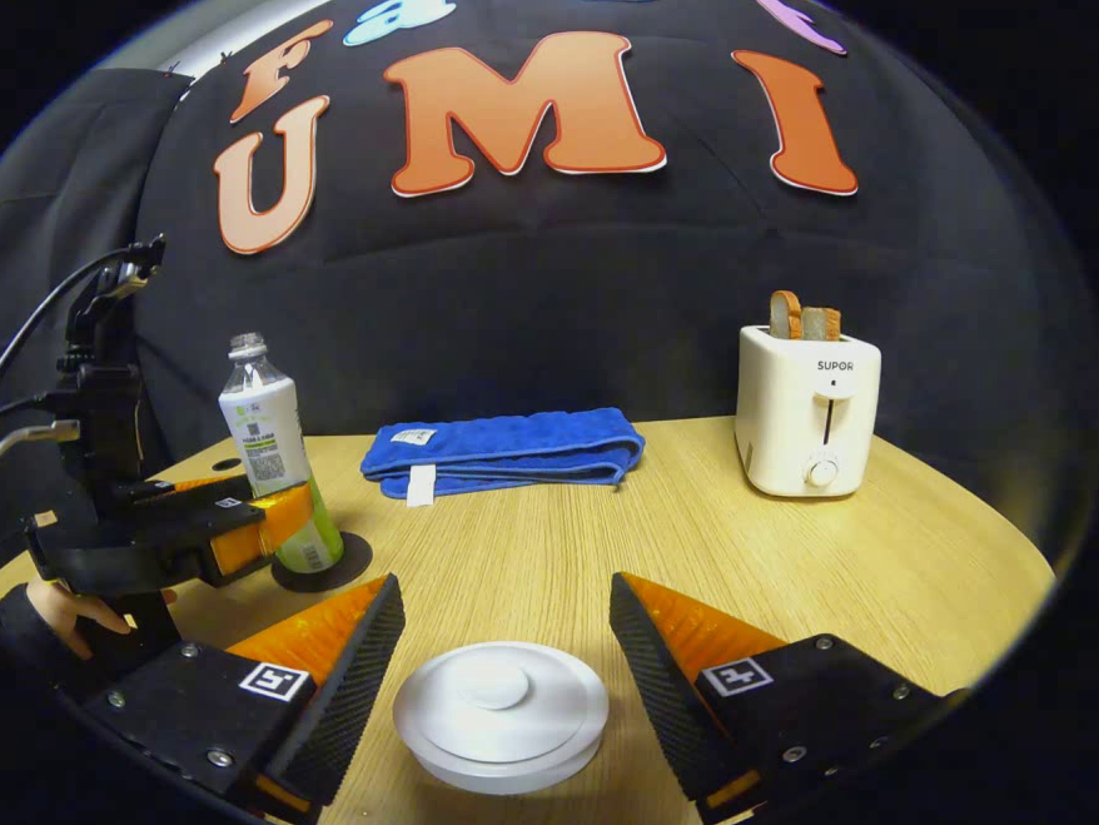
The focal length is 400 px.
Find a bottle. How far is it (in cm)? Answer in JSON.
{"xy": [260, 391], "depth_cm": 23.3}
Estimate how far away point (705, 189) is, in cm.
40.2
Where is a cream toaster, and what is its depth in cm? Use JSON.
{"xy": [805, 378], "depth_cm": 26.6}
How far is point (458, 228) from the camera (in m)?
0.495
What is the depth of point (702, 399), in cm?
53.6
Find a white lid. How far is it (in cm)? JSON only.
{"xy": [500, 710], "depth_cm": 9.6}
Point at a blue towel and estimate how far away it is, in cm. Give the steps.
Position in the image: (550, 447)
Endpoints: (361, 462), (644, 443)
Apparent size = sqrt((644 - 361)^2 + (462 - 443)^2) = 284 px
Real size ≈ 35.2 cm
Distance = focal length * real size / apparent size = 400 * 35.2 / 284 = 49.6 cm
